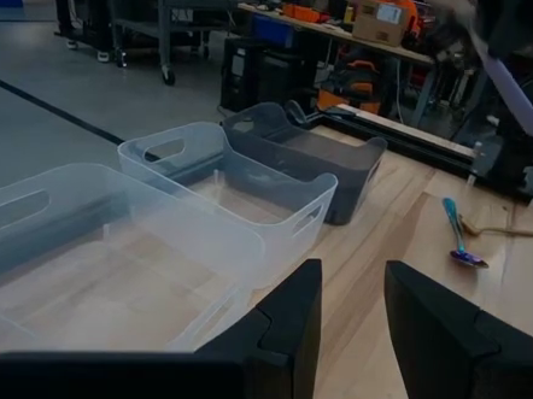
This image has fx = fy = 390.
Q1. Estimate how far the iridescent blue utensil at pixel (460, 256) sits to the left or right of the gripper tips.
A) left by 15.2 cm
B) right by 15.2 cm
A1. B

Q2. What advance is still needed to bring the fingertips level with the iridescent blue utensil at pixel (460, 256)?
A) 32.2 cm
B) 20.4 cm
C) 50.6 cm
A2. A

